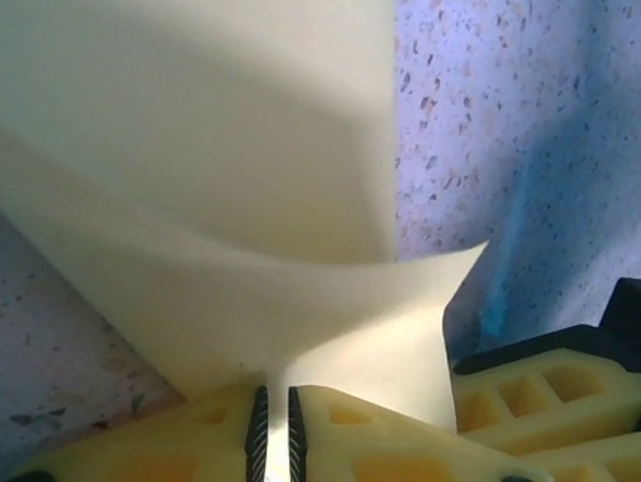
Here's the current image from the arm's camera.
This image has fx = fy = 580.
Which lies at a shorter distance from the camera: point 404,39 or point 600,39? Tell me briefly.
Looks like point 404,39.
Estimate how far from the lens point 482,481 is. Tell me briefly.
6.5 centimetres, roughly.
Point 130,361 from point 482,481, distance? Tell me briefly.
Somewhere around 4.5 centimetres.
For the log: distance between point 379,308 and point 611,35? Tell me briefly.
Roughly 11.4 centimetres.
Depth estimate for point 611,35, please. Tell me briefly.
Maybe 16.7 centimetres.
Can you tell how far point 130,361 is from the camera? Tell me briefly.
Close to 7.7 centimetres.
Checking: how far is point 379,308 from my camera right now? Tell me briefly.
Roughly 11.3 centimetres from the viewpoint.
